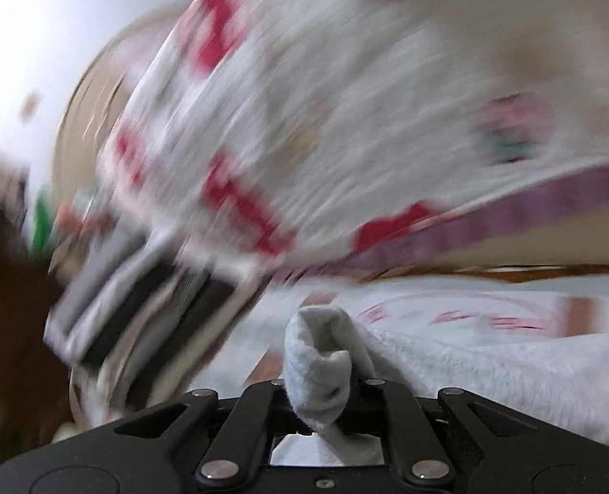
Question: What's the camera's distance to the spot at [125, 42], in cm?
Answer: around 137.0 centimetres

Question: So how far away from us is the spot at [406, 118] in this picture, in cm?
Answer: around 38.5 centimetres

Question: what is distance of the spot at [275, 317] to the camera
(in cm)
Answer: around 66.2 centimetres

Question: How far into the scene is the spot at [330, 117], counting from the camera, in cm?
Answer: around 45.4 centimetres

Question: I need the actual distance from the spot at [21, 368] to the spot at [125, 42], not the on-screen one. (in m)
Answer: around 1.482 metres

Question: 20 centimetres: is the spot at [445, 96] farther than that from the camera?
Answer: yep

